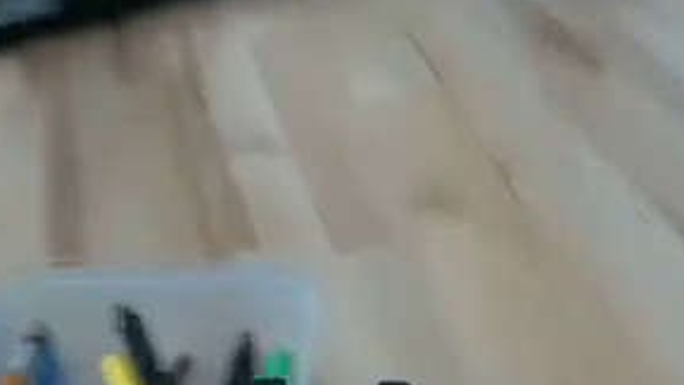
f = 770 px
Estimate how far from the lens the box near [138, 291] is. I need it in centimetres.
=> around 34.7 centimetres
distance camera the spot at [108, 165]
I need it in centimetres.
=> around 43.1 centimetres
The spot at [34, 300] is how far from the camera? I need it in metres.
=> around 0.339 metres
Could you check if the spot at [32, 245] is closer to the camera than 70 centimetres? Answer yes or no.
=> yes
